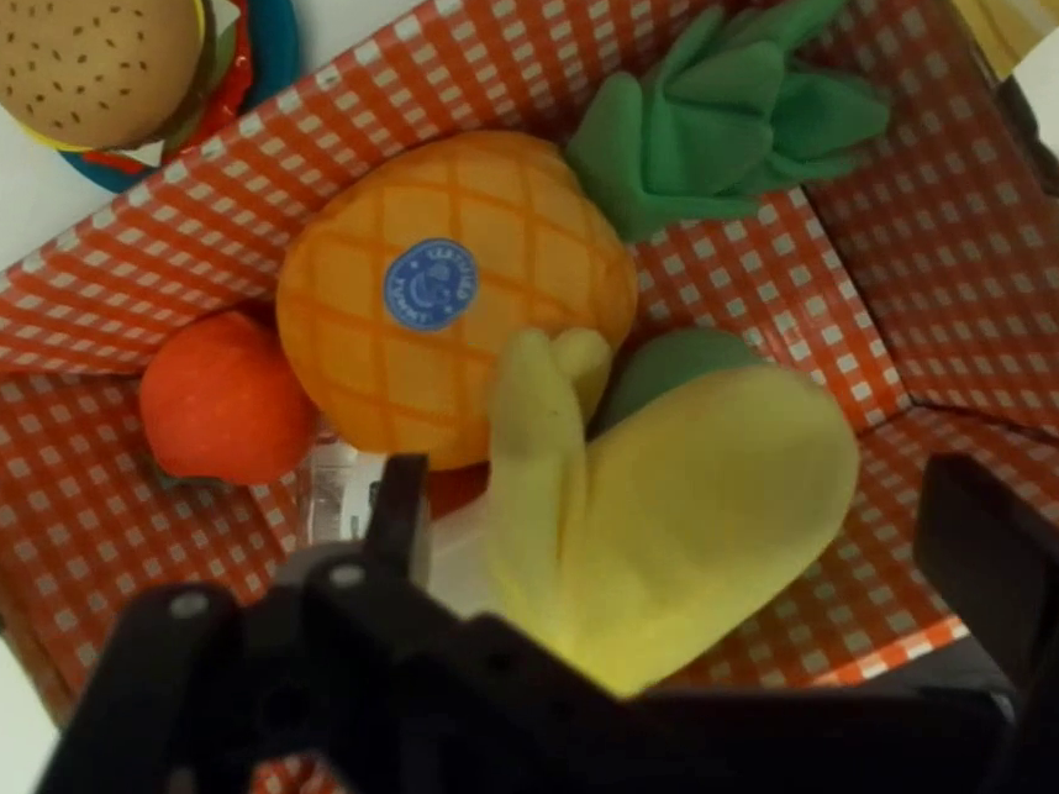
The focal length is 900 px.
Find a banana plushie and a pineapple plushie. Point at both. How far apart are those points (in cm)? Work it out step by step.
Banana plushie: pixel (654, 524), depth ≈ 18.4 cm
Pineapple plushie: pixel (463, 252), depth ≈ 21.6 cm
Offset across the image ≈ 7.2 cm
Depth offset = 21.6 - 18.4 = 3.2 cm
Distance = √(offset across the image² + depth offset²) = √(7.2² + 3.2²) = 7.9 cm
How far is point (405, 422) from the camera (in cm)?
22.1
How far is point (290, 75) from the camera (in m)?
0.30
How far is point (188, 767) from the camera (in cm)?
8.6
